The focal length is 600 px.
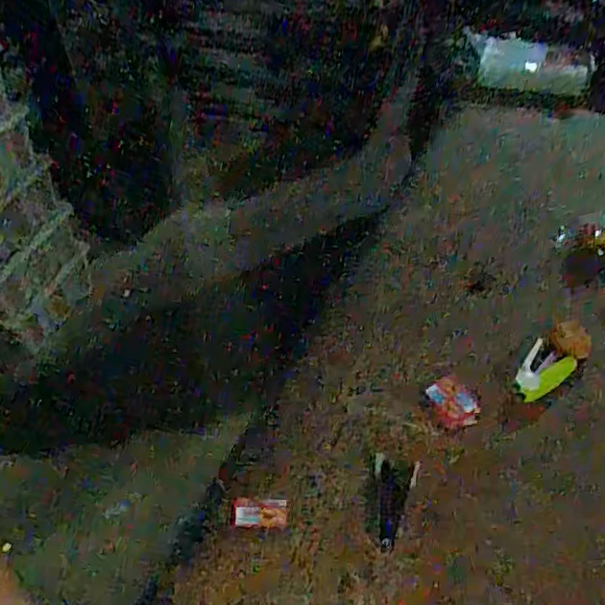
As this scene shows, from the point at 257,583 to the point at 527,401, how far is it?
27.0 centimetres

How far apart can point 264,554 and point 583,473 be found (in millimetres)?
272

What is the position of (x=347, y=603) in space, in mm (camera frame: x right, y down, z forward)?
(37, 250, 499)

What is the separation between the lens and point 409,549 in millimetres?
512

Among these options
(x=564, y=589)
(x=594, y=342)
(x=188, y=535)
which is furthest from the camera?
(x=188, y=535)

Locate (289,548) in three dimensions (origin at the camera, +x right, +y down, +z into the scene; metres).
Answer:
(-0.011, 0.213, 0.521)

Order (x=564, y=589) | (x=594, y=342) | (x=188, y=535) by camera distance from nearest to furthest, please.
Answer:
1. (x=594, y=342)
2. (x=564, y=589)
3. (x=188, y=535)

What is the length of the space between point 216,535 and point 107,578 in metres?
0.094

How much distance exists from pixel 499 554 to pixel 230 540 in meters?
0.227

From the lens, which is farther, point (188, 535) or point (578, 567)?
point (188, 535)

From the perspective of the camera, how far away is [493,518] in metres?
0.504

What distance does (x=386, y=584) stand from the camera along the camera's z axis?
19.81 inches

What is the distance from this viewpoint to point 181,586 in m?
0.502

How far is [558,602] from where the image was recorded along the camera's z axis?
0.473 metres

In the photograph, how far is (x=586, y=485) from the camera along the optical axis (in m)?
0.480

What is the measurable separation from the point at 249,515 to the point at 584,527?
0.277 metres

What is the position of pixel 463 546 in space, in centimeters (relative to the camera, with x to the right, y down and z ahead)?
(13.5, 20.6, 50.6)

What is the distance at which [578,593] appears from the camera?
1.546 feet

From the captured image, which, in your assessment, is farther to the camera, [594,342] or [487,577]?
[487,577]

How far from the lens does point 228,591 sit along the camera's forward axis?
0.503 m

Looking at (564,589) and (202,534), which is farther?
(202,534)

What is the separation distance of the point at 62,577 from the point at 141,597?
0.065m

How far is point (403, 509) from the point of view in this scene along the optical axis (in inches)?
20.72
